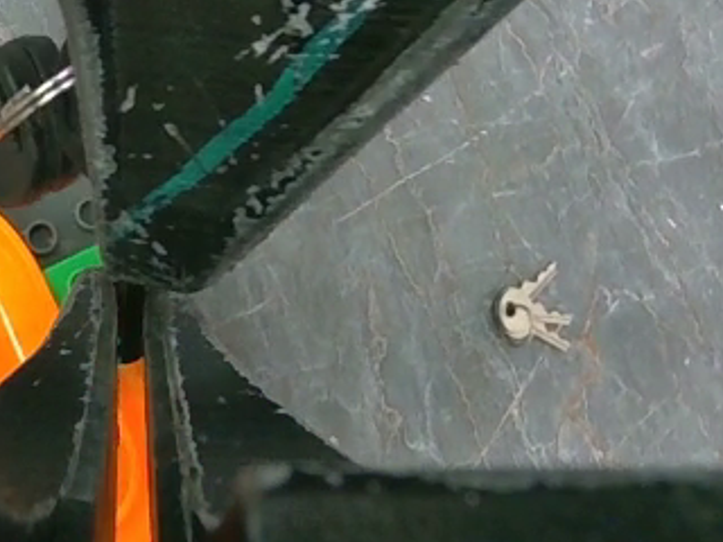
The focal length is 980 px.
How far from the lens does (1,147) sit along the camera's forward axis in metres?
0.12

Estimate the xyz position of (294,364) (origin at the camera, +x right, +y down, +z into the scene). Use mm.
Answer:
(-21, 29, 307)

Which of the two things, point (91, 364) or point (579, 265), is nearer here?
point (91, 364)

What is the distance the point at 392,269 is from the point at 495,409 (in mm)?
59

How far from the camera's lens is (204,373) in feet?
0.33

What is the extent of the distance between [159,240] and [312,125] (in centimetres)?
2.3

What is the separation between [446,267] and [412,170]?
1.34 inches

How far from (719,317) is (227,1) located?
347 mm

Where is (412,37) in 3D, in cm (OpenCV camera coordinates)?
(0.4, -2.0, 8.5)

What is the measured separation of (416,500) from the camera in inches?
1.41

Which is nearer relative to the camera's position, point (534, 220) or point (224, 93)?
point (224, 93)

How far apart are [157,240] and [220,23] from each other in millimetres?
27

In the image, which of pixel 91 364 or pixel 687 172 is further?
pixel 687 172

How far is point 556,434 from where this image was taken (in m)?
0.36

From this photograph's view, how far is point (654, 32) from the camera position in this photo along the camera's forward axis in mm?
400

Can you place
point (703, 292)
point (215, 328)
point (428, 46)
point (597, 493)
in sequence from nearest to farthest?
point (597, 493) → point (428, 46) → point (215, 328) → point (703, 292)

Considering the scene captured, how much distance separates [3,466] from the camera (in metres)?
0.07

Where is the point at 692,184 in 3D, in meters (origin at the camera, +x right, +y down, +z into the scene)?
(0.121, -0.034, 0.401)

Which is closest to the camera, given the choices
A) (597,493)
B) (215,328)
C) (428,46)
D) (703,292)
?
(597,493)

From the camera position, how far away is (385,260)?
0.33 meters

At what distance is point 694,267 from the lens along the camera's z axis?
398mm

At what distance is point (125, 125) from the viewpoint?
95mm

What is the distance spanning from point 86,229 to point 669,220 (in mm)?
227
